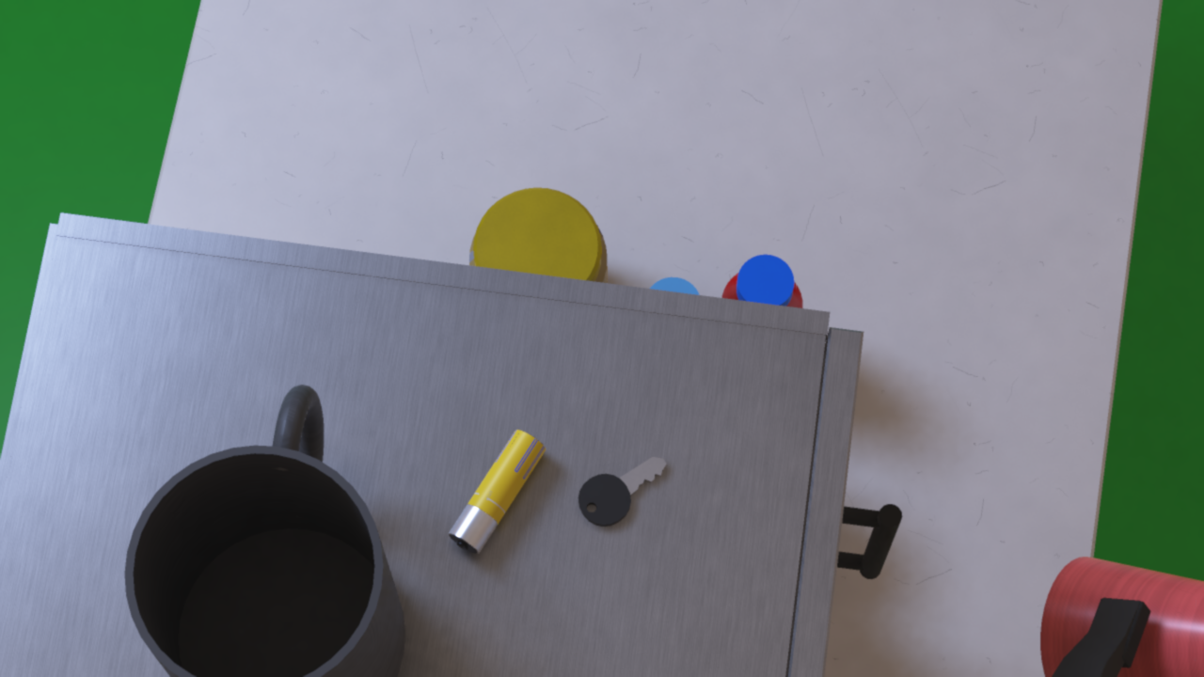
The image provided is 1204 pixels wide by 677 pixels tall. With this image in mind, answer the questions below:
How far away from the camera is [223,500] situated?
41.30 inches

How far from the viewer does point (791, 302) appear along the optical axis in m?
1.502

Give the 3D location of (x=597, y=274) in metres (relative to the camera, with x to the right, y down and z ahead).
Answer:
(-0.002, -0.035, 1.521)

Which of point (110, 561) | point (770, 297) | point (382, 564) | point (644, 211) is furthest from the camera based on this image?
point (644, 211)

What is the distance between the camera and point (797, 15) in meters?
1.668

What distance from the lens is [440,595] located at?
1.103m

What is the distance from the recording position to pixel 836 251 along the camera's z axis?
5.322 ft

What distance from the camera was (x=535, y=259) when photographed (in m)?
1.512

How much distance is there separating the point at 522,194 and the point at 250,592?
46.9 cm

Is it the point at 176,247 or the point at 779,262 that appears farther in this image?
the point at 779,262

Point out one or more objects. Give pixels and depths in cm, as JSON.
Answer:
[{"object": "key", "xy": [615, 492], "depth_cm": 111.3}, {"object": "mug", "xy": [265, 564], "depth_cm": 110.3}]

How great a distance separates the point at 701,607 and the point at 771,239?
1.807 feet

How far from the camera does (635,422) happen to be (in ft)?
3.691

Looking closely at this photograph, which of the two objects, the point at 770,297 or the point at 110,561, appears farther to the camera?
the point at 770,297

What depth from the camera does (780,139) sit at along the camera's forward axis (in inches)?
64.71

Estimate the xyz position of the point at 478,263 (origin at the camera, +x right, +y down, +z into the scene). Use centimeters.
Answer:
(-6.6, -4.0, 151.2)

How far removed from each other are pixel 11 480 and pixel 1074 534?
2.211 ft

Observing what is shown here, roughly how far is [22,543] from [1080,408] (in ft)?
2.280
